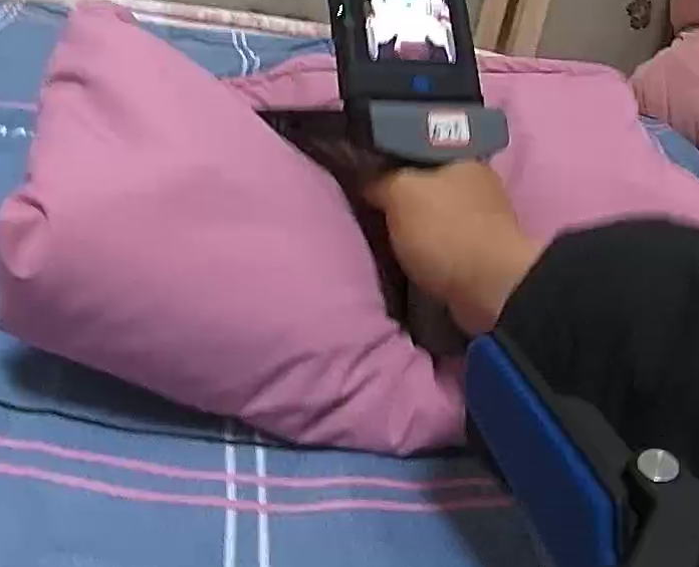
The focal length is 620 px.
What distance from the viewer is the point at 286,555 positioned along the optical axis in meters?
0.230

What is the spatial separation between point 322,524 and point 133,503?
7.8 cm

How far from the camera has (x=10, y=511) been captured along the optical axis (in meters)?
0.197

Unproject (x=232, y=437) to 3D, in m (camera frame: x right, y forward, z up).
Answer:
(-0.050, 0.272, -0.070)

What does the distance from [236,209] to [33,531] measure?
5.90 inches

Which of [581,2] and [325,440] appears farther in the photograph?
[581,2]

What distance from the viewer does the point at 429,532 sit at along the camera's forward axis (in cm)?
25.9

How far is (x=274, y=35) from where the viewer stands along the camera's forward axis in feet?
2.716

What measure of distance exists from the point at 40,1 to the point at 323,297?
2.244 ft

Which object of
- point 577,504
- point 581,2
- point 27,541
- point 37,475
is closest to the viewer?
point 577,504

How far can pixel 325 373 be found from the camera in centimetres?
25.3

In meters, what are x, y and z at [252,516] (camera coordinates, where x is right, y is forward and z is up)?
(-0.035, 0.242, -0.097)

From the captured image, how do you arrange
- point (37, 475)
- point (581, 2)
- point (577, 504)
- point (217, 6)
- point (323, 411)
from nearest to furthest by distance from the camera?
point (577, 504), point (37, 475), point (323, 411), point (217, 6), point (581, 2)

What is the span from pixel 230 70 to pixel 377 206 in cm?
43.0

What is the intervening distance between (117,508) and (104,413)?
4.9 cm

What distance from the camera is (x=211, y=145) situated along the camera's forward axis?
246 mm

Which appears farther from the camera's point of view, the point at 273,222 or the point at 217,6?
the point at 217,6

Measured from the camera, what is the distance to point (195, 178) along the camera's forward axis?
234 millimetres

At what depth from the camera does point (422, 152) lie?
28.1 cm

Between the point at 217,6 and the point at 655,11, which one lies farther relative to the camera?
the point at 655,11

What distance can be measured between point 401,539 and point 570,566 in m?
0.185

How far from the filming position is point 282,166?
265 mm

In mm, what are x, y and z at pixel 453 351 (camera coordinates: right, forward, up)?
(48, 281, -32)
